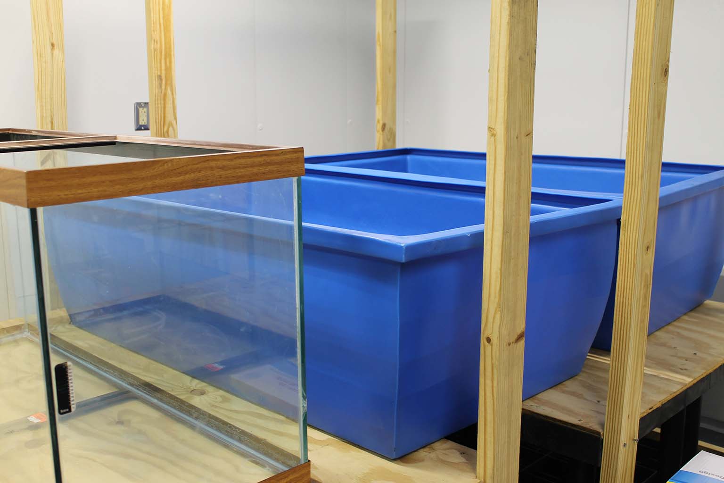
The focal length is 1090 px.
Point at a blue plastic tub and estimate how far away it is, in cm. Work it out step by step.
Pixel: (380, 293)
Opposite edges: (54, 253), (602, 314)
Apparent size = √((602 - 54)² + (314 - 253)²) = 551 px
Physical size ≈ 120.0 cm
Depth = focal length × physical size / apparent size = 1090 × 120.0 / 551 = 237.4 cm
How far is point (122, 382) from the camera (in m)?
1.839
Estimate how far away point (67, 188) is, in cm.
160.7
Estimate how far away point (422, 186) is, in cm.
311.3
